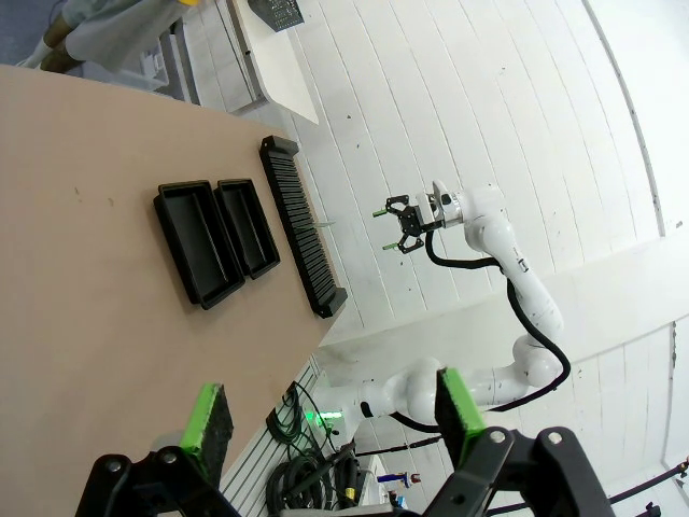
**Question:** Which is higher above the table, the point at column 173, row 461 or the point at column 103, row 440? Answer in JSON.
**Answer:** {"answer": "point at column 173, row 461"}

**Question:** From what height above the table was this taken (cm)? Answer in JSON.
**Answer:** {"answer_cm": 37.1}

